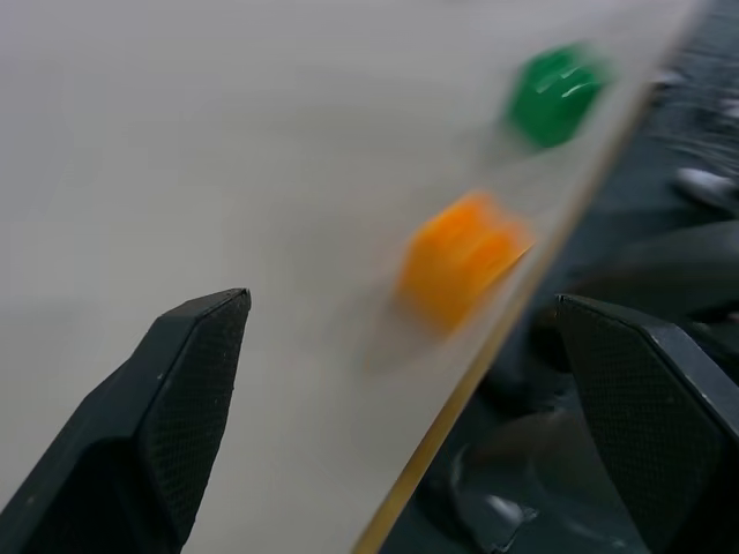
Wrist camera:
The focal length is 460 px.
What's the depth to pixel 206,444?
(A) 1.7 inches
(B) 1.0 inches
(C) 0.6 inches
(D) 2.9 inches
(D)

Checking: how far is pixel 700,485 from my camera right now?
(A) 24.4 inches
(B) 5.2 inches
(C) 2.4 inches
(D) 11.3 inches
(C)

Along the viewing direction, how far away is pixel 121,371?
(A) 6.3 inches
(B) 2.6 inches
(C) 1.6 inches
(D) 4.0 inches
(B)

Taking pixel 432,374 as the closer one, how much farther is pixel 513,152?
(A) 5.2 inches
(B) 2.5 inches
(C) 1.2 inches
(B)

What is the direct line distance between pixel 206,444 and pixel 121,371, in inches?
0.7 inches

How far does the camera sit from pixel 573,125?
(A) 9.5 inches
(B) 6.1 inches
(A)

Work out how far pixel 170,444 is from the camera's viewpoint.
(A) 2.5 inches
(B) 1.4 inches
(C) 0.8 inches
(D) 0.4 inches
(A)

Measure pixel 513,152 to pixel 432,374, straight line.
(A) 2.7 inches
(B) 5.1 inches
(B)

